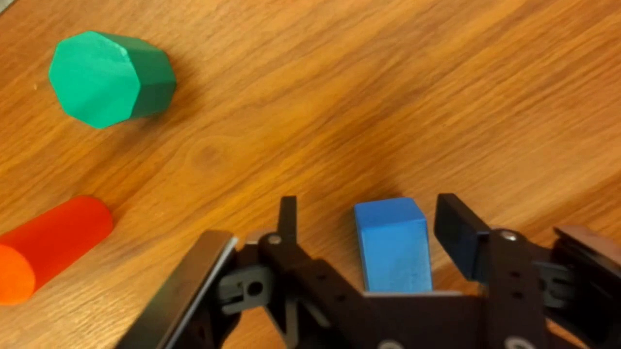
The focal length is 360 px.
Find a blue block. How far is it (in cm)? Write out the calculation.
Pixel: (395, 254)
Endpoints: (360, 252), (428, 242)
Apparent size = √((428 - 360)² + (252 - 242)²) = 69 px
Real size ≈ 3.0 cm
Depth = focal length × real size / apparent size = 360 × 3.0 / 69 = 15.7 cm
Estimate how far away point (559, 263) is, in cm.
11.4
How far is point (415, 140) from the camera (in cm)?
18.9
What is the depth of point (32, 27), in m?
0.184
